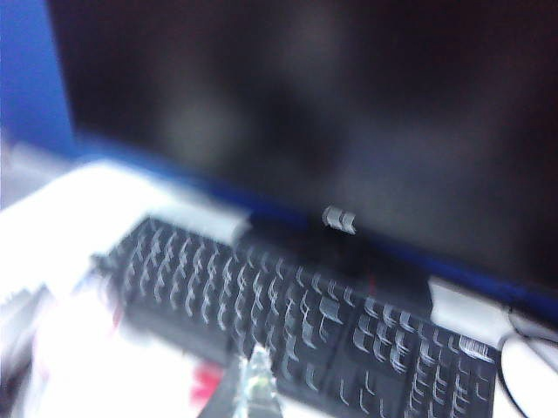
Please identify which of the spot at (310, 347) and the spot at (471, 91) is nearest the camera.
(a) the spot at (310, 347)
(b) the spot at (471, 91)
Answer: (b) the spot at (471, 91)
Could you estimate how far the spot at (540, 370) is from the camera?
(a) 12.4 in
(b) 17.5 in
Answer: (b) 17.5 in
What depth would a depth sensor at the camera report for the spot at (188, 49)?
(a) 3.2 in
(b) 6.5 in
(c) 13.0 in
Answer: (c) 13.0 in
